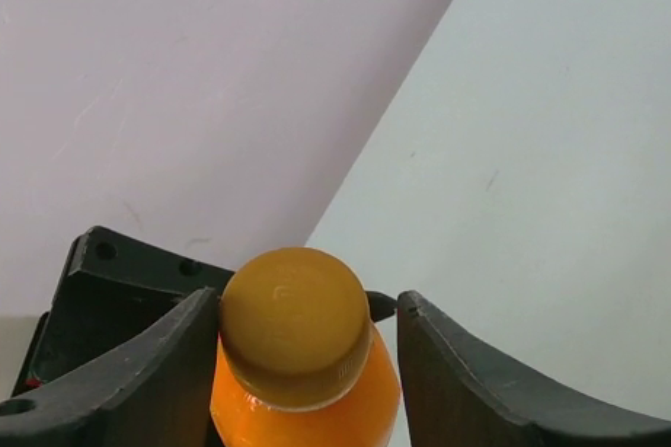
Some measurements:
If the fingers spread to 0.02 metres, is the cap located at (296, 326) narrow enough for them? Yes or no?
no
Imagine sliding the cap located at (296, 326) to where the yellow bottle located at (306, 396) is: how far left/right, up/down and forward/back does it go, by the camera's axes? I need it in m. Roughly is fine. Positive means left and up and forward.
0.00, -0.02, 0.00
